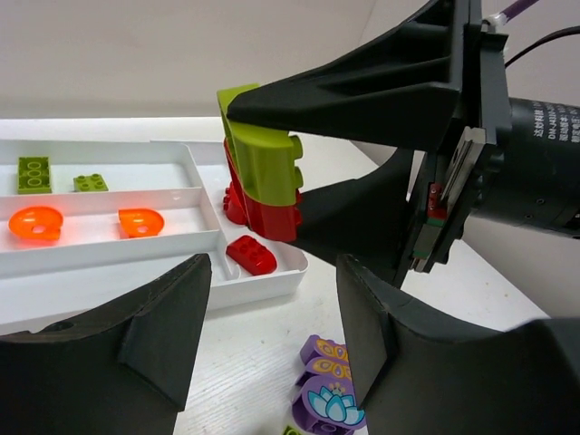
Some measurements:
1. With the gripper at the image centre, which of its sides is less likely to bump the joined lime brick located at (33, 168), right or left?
right
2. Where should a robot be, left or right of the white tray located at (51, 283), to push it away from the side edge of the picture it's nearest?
left
